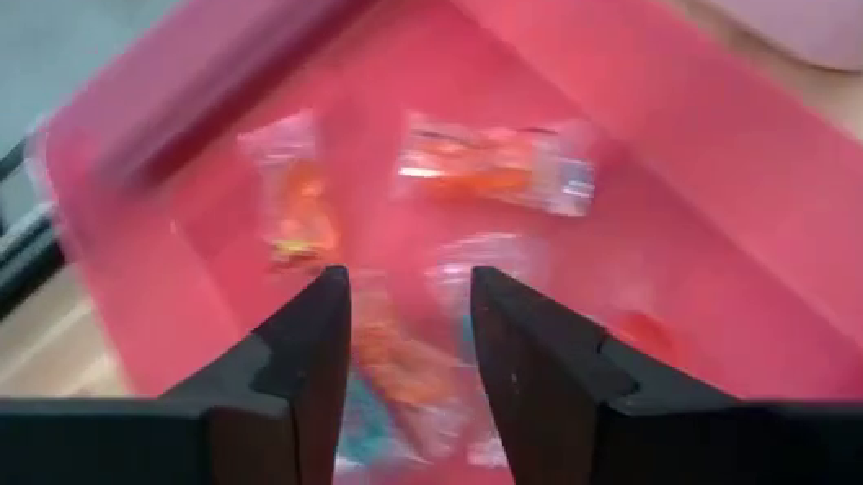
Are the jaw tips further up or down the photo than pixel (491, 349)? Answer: Up.
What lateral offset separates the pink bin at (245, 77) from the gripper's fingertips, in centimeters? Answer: Left by 6.5 cm.
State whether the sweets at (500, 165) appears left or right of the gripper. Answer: Right.
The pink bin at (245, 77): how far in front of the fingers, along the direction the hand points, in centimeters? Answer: Approximately 14.9 cm.
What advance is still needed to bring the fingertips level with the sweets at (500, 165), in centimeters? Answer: Approximately 8.8 cm.
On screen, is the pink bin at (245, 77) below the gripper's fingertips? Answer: No.
